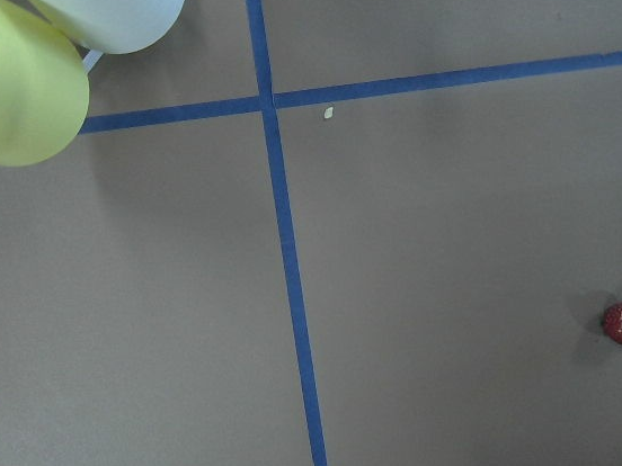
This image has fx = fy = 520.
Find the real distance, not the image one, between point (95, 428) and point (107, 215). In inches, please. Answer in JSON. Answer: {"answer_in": 5.7}
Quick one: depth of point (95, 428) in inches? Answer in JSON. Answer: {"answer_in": 13.9}
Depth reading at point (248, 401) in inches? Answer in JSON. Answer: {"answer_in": 14.2}
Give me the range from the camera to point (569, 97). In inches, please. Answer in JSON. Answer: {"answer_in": 14.5}
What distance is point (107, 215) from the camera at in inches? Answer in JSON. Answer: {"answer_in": 13.6}
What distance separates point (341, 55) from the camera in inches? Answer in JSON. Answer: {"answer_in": 13.9}
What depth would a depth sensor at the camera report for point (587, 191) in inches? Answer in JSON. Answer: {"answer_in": 14.7}
